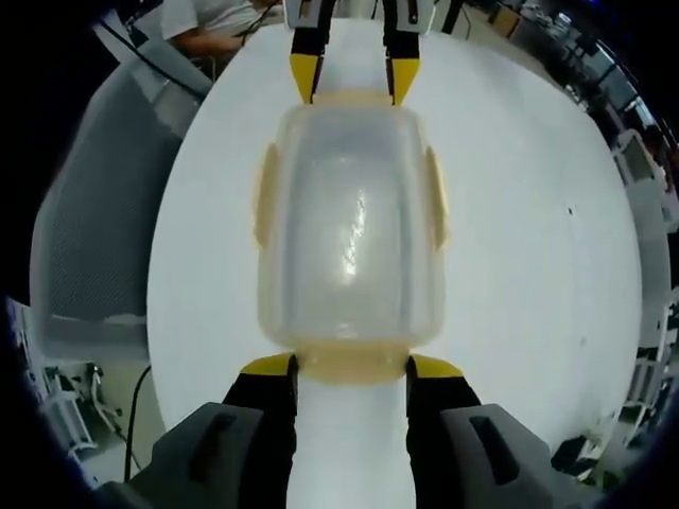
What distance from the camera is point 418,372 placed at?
3.42 inches

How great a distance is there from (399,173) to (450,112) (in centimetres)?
14.6

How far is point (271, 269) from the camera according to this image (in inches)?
7.18

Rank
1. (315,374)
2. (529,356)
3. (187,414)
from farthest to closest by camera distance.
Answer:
(529,356)
(187,414)
(315,374)

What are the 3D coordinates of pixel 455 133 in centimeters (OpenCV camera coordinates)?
(13.3, -15.5, 22.4)

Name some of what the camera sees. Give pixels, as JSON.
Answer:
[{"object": "seated person", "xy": [212, 21]}]

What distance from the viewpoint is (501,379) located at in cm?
17.5

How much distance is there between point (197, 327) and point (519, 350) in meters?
0.34

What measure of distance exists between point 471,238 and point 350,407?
0.650 ft

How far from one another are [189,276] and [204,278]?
0.068 feet

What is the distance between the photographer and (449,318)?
0.19 metres

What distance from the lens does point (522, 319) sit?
0.19m

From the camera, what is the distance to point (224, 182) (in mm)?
205

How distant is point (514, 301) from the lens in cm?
18.9

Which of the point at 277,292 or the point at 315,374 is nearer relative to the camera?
the point at 315,374

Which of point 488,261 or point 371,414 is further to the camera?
point 488,261

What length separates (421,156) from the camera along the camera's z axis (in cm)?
21.2

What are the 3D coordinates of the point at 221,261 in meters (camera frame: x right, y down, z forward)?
(-0.121, 0.003, 0.190)
